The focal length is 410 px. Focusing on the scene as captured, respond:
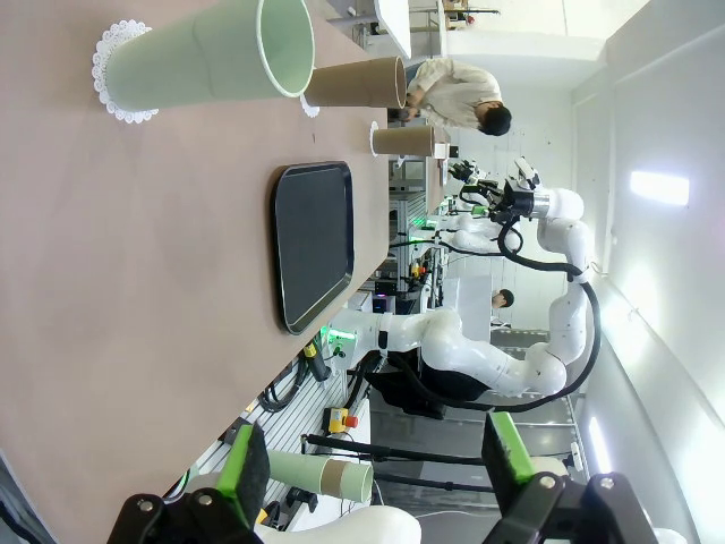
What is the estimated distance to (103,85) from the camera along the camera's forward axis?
0.261 m

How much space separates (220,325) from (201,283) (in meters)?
0.064

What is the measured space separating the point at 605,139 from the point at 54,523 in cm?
438.0

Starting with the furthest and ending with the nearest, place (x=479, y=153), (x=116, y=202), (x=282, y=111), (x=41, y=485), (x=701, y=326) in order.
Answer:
(x=479, y=153), (x=701, y=326), (x=282, y=111), (x=116, y=202), (x=41, y=485)

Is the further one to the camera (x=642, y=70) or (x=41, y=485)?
(x=642, y=70)

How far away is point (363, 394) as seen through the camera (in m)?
1.431

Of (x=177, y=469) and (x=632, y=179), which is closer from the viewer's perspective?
(x=177, y=469)

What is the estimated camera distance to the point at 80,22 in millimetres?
220

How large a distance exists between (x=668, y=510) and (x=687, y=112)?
248.6 cm

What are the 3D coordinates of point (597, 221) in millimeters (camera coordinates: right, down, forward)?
(2482, -549, 3761)

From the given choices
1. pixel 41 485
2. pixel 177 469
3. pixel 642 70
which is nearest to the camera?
pixel 41 485

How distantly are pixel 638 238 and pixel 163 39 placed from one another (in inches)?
134.71

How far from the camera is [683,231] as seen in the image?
1.986 metres

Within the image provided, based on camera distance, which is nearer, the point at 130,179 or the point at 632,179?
the point at 130,179

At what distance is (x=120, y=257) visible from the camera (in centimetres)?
30.9

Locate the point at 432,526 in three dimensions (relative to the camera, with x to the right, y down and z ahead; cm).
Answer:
(64.5, 227.3, 315.5)

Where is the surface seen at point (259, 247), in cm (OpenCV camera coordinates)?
(-13.6, -3.6, 53.9)

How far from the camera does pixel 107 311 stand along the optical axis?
0.296 metres

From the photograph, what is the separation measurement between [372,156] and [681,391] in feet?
7.849

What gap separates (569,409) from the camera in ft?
13.459

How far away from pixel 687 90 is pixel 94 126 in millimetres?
2813

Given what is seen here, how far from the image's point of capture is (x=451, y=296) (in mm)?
2808

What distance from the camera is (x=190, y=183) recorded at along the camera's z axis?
39.2cm
